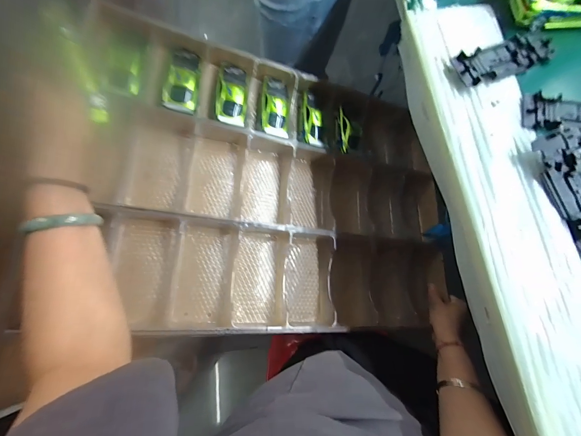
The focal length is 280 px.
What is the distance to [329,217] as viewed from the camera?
498mm

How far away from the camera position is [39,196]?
264 millimetres

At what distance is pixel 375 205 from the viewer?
1.898ft

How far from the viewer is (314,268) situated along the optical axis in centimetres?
48.7

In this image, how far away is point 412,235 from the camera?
560 millimetres

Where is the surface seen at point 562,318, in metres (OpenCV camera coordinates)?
(0.258, 0.095, 0.260)

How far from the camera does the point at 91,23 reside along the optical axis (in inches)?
15.73

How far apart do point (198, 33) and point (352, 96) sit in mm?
1244

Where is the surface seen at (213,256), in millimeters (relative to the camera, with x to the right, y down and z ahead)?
(-119, 59, 428)

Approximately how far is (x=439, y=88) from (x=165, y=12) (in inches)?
61.17

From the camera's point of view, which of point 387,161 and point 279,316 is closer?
point 279,316

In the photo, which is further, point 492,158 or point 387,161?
point 387,161

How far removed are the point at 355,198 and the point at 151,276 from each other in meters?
0.382

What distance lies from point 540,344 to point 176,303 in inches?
16.51

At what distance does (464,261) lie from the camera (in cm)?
32.3

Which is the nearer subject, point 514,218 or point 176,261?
point 514,218

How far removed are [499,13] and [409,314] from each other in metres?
0.466

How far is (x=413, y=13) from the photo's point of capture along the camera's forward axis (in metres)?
0.378

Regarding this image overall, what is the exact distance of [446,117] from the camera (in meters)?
0.327

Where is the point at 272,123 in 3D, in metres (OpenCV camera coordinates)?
(-0.032, -0.171, 0.495)

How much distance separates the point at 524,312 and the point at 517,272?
0.038m

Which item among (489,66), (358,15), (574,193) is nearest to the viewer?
(574,193)

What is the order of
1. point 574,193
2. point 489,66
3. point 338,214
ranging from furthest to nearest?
1. point 338,214
2. point 489,66
3. point 574,193
